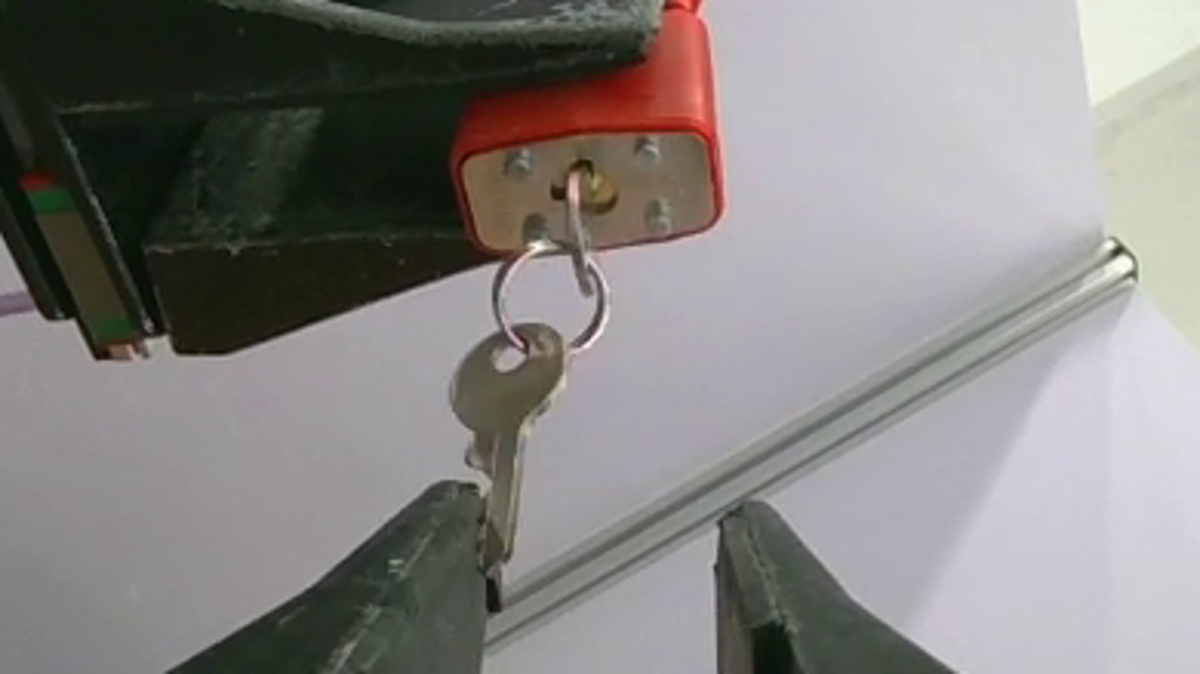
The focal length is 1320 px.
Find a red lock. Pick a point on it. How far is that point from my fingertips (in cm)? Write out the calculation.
Where the fingertips would meet: pixel (595, 516), depth ≈ 14.9 cm
Red lock: pixel (620, 130), depth ≈ 15.9 cm
Forward = object depth − fingertip depth = 15.9 − 14.9 = 1.0 cm
Right of the fingertips ≈ 0.3 cm
Down from the fingertips ≈ -4.5 cm
Total distance = √(forward² + right² + down²) = √(1.0² + 0.3² + (-4.5)²) = 4.6 cm
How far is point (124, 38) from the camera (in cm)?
16.4
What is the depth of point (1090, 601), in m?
0.883
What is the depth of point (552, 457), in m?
0.929
